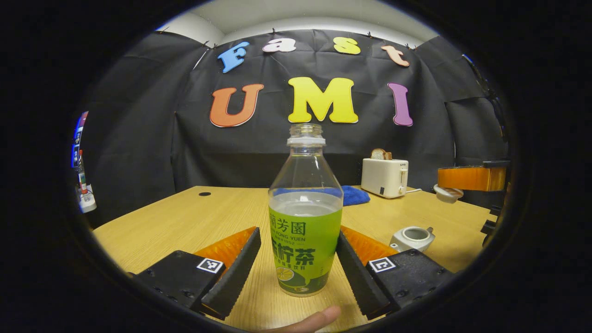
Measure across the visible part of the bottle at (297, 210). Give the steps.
True size ≈ 5.6 cm
Edge pixels: (269, 210), (342, 210)
Size in pixels = 342 - 269 = 73 px
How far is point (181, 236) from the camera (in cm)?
18.8
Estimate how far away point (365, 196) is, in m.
0.42
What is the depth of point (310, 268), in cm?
9.9
